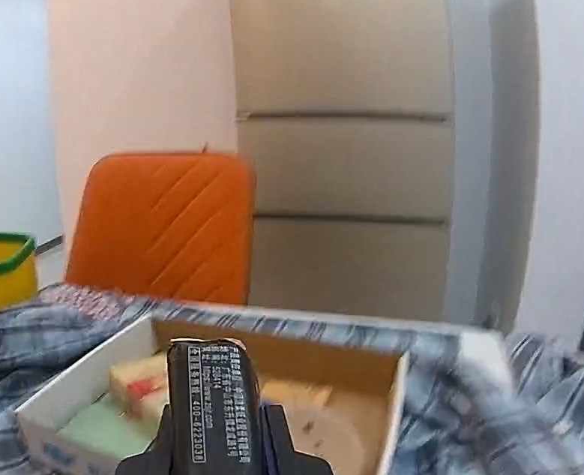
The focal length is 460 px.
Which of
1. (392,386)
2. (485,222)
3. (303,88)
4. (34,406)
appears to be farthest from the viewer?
(485,222)

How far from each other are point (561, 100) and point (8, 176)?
3258 millimetres

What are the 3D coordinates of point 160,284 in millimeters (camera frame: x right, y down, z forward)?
(-194, 69, 663)

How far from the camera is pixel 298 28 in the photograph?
101.2 centimetres

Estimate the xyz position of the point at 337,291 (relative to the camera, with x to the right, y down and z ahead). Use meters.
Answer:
(0.116, 0.134, 1.154)

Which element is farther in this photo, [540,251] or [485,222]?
[485,222]

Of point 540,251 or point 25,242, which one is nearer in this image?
point 25,242

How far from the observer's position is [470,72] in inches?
57.77

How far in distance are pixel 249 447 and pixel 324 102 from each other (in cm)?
103.1

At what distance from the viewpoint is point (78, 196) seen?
1.763m

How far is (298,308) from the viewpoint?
3.882 ft

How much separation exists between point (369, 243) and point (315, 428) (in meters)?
0.865

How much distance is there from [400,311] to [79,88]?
4.753 feet

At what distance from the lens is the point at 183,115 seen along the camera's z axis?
1617mm

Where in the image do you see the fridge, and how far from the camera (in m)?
[343,94], 1.037 m

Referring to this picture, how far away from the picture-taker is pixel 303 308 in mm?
1182

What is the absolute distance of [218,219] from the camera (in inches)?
24.19

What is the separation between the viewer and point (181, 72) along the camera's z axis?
1.575 meters
